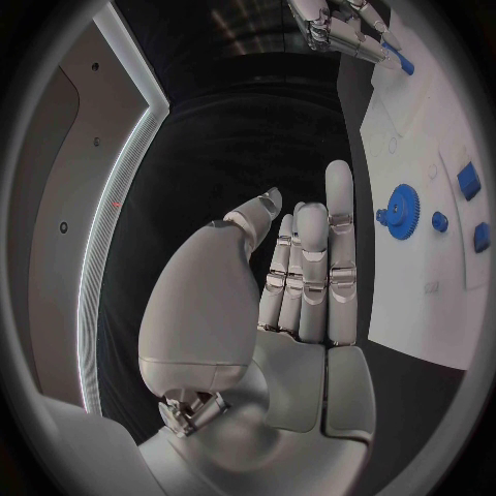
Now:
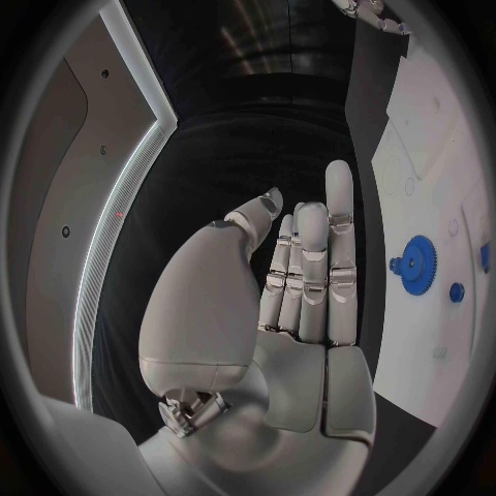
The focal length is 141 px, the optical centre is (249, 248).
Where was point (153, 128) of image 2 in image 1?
[145, 115]
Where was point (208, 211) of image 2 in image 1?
[204, 190]
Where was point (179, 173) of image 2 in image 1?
[174, 156]
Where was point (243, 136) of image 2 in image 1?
[237, 116]
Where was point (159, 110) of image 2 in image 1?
[151, 96]
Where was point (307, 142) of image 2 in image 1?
[301, 118]
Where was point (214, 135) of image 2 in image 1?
[208, 117]
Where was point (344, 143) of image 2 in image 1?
[338, 119]
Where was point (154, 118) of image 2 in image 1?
[146, 105]
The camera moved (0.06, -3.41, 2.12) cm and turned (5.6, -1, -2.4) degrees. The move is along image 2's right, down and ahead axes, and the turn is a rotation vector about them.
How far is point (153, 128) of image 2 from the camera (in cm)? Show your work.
Match in image 1: (145, 115)
Lens distortion: too large to triangulate
Depth by eye ≈ 117.4 cm
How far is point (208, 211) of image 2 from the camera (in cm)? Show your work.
Match in image 1: (204, 190)
Lens distortion: too large to triangulate
Depth by eye ≈ 74.8 cm
